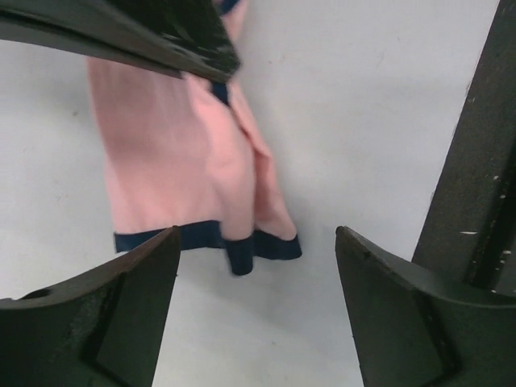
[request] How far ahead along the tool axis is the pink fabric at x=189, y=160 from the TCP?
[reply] 59 mm
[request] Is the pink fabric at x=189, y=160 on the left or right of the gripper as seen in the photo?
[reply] left
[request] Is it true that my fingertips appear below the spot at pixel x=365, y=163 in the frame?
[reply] yes
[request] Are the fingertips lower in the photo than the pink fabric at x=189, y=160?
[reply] yes
